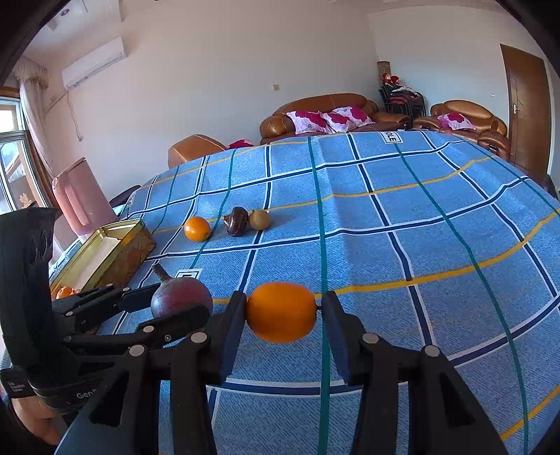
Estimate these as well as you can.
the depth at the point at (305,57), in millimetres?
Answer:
2290 mm
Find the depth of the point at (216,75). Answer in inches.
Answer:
75.8 in
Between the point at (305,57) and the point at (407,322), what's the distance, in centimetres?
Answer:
350.4 cm
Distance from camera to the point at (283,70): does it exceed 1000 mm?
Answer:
yep
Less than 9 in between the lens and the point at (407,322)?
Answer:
yep
